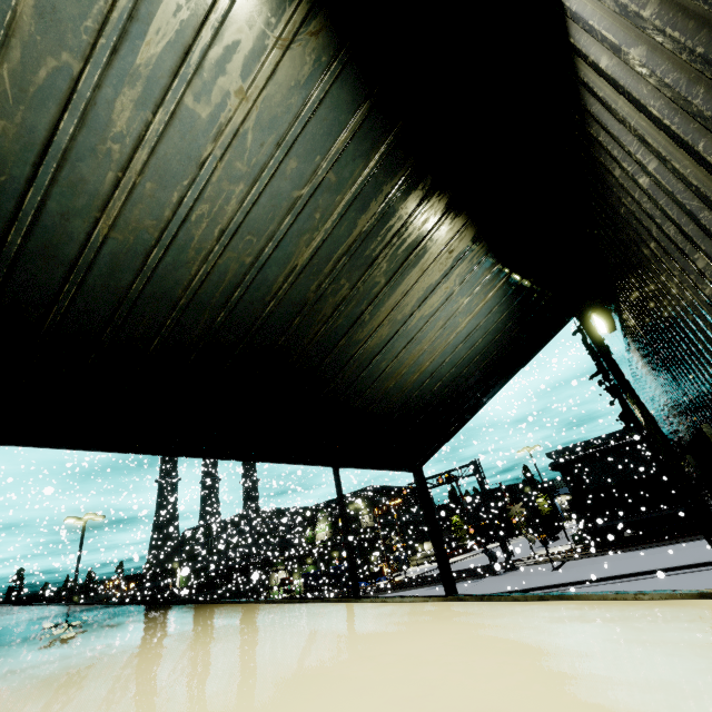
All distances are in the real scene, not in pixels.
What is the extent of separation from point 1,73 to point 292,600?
4127mm

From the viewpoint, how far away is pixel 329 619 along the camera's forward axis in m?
1.88

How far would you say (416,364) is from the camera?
718 cm

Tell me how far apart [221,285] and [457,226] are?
11.5 ft

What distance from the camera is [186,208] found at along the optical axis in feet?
11.3

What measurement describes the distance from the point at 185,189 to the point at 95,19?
3.90 feet

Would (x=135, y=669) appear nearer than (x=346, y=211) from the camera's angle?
Yes

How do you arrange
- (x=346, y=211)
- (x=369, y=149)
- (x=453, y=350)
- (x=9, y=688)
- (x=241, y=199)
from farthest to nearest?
(x=453, y=350)
(x=346, y=211)
(x=369, y=149)
(x=241, y=199)
(x=9, y=688)

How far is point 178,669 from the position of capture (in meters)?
1.40

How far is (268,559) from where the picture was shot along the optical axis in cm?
6222

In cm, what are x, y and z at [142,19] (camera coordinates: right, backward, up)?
(-154, -257, 243)

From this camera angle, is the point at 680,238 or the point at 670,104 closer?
the point at 670,104

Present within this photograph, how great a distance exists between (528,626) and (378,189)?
168 inches

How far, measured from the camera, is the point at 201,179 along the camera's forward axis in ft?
11.0

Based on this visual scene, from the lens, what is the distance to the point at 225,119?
3.16 meters

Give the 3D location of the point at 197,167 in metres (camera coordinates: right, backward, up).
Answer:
(-1.46, -3.29, 1.74)

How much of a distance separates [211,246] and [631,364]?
6379 mm

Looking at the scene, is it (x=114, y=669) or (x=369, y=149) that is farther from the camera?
(x=369, y=149)

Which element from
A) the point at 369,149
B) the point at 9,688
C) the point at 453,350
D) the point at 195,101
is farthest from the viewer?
the point at 453,350

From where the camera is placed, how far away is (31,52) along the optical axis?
2418mm

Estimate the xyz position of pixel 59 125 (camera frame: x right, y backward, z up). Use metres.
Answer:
(-2.24, -2.69, 1.75)

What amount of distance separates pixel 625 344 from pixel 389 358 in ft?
11.7

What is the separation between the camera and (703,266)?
154 centimetres
